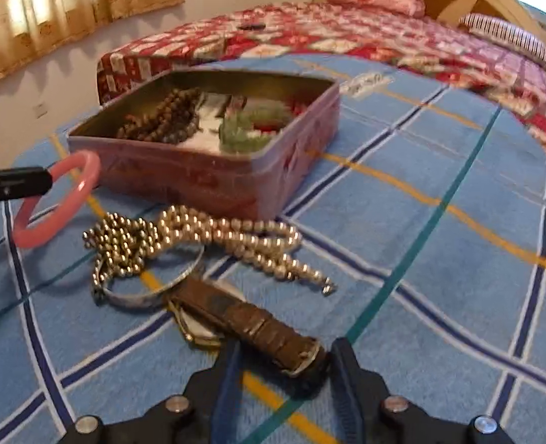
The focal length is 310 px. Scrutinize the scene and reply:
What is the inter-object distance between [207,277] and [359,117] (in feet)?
0.700

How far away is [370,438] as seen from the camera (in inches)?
2.34

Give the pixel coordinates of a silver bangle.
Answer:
[156,295]

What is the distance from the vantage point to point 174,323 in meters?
0.139

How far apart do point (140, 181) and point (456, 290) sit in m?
0.207

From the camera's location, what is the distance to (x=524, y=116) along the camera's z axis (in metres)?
0.328

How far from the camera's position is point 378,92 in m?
0.321

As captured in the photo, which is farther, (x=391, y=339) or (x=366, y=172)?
(x=366, y=172)

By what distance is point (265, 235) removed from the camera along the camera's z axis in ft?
0.573

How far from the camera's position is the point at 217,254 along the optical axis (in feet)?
0.553

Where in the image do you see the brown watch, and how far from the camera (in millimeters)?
[251,323], 118 millimeters

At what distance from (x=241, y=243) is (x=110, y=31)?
7.094ft

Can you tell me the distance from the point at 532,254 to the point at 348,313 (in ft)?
0.435

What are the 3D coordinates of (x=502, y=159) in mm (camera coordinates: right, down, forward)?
(204, -65, 218)

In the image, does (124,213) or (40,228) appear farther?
(124,213)

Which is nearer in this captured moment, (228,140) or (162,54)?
(228,140)

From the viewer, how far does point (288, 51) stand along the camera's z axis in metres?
0.527

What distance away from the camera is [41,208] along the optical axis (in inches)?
8.24

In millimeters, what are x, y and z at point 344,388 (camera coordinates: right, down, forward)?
(22, 51, 83)
